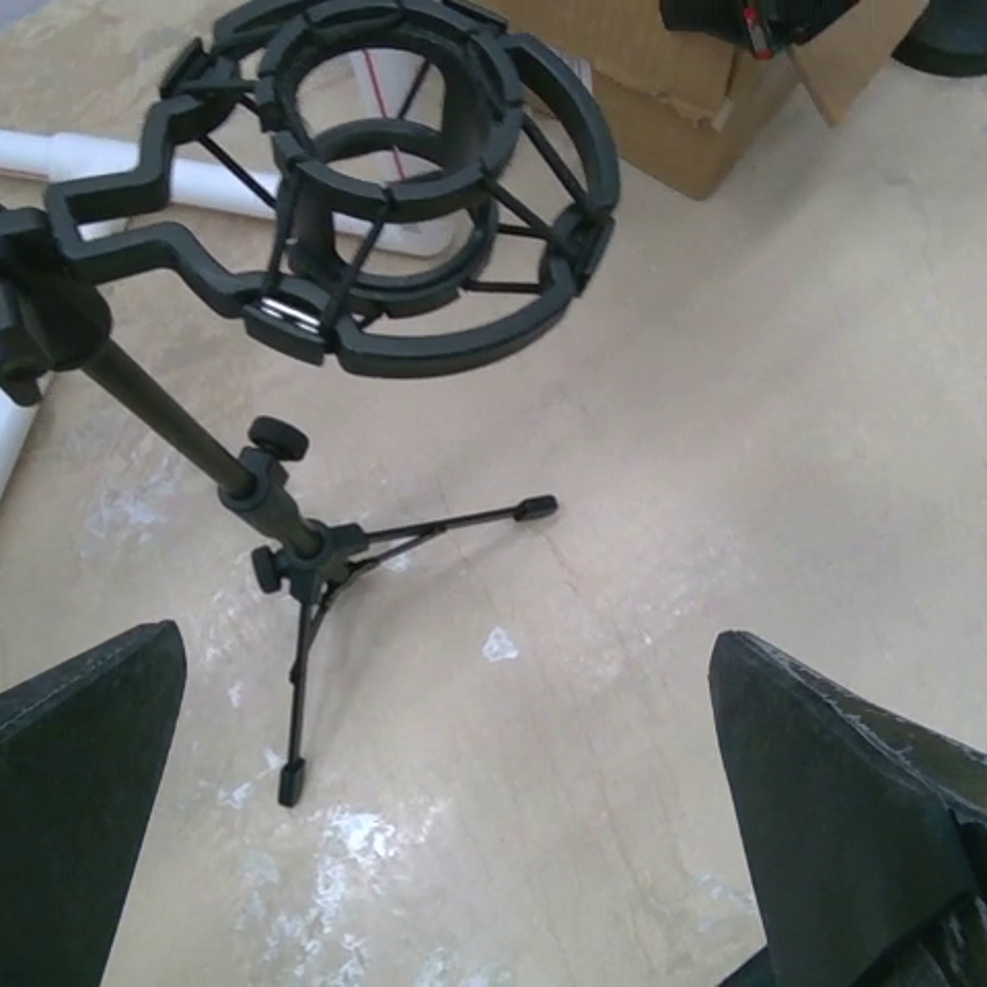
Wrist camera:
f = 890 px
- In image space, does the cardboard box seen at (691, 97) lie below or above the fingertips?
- Above.
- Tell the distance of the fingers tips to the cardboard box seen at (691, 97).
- 15 inches.
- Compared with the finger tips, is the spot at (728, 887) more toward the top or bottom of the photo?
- Bottom.
